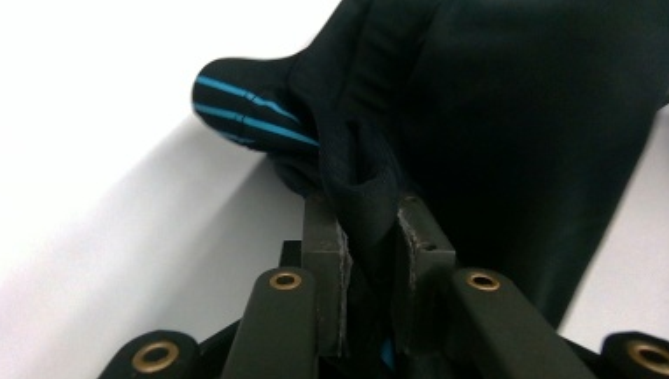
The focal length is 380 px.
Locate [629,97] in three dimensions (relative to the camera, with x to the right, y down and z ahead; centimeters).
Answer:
(5.9, -1.9, 7.7)

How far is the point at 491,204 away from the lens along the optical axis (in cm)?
9.7

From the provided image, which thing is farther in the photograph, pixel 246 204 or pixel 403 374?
pixel 246 204

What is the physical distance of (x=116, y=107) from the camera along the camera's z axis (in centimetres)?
19.0

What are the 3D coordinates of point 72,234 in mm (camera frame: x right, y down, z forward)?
(-110, 19, 156)

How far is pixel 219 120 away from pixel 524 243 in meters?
0.095

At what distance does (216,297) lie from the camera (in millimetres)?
155

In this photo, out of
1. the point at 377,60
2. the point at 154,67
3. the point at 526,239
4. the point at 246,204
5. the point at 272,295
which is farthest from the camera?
the point at 154,67

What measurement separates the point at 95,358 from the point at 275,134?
0.107m

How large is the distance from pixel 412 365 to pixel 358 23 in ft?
0.331

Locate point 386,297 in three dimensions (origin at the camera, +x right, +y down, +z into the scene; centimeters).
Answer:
(1.1, 2.4, 8.5)

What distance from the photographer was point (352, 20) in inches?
4.85

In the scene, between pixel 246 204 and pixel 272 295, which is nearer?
pixel 272 295

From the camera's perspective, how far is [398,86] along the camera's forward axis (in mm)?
124

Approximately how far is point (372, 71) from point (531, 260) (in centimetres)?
7.4

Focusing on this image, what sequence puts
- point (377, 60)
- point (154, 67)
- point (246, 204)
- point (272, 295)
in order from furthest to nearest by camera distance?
1. point (154, 67)
2. point (246, 204)
3. point (377, 60)
4. point (272, 295)

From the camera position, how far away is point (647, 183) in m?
0.235

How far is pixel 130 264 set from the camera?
6.08 inches

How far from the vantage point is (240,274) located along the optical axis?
0.530 ft

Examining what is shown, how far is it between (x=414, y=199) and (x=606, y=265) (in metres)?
0.165

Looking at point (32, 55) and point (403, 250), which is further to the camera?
point (32, 55)

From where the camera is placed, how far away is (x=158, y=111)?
7.63 inches

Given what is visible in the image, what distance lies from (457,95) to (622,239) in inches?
6.82
